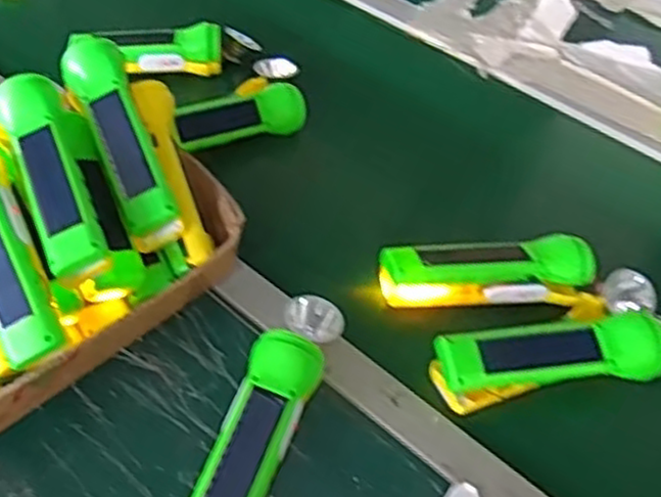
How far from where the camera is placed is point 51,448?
1.673 feet

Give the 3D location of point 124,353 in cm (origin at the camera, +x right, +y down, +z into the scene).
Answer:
(-16.4, 8.3, 56.3)

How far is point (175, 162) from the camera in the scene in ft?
1.959

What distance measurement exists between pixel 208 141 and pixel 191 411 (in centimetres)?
28.6

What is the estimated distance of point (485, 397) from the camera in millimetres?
591

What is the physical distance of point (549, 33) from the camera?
913 millimetres

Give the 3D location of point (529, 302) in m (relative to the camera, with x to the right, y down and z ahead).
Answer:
(0.157, 0.045, 0.653)

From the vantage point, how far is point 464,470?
549mm

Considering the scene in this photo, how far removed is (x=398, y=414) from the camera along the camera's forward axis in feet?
1.877

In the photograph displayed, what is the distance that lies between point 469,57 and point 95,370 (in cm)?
57.0

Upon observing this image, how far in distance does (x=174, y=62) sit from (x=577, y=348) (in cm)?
47.8

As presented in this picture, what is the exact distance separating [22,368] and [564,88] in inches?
26.04

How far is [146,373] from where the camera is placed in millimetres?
558

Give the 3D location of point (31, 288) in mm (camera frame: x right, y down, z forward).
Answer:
(-201, 27, 467)

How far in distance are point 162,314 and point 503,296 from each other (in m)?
0.281

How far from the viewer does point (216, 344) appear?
1.928ft

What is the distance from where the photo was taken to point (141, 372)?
0.557 meters

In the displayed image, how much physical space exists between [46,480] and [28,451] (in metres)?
0.026
